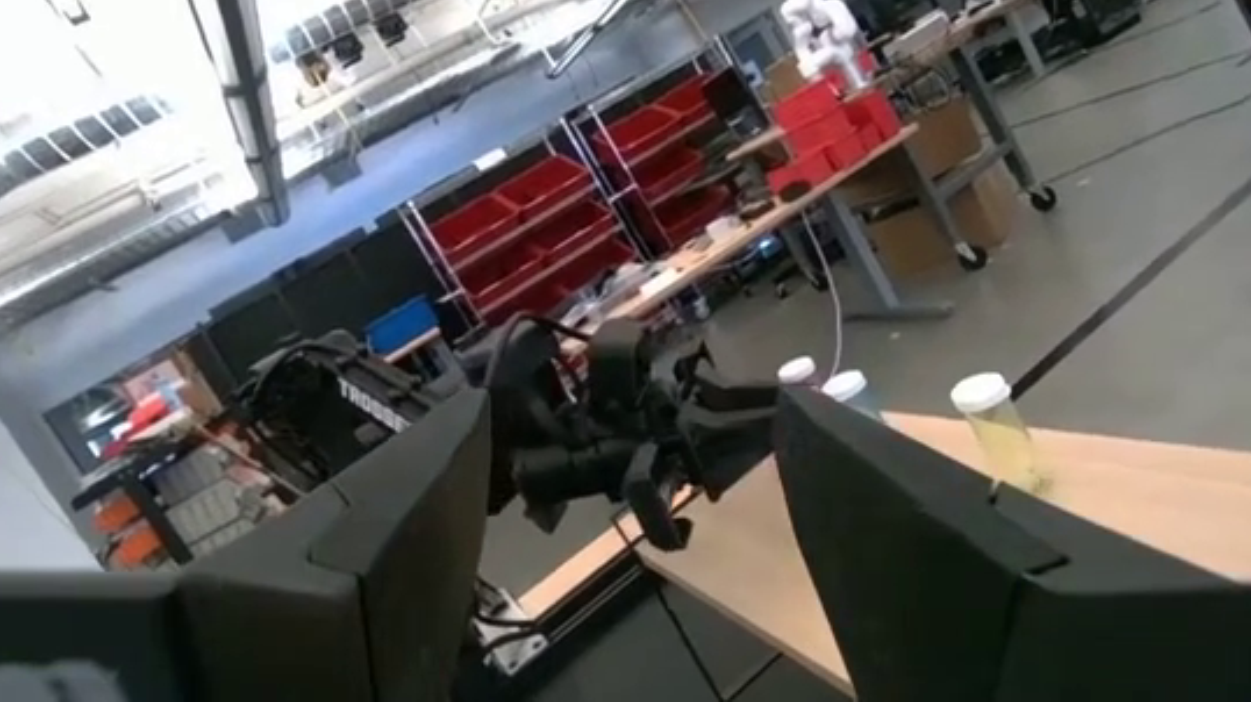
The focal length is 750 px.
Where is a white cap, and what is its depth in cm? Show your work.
Pixel: (982, 389)
Edge pixels: (954, 401), (1007, 384)
Span in pixels = √((1007 - 954)² + (401 - 384)²) = 56 px
True span ≈ 2.7 cm
Depth = focal length × true span / span in pixels = 750 × 2.7 / 56 = 36.2 cm
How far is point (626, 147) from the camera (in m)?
4.769
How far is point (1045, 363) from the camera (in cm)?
235.8
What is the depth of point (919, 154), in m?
3.342
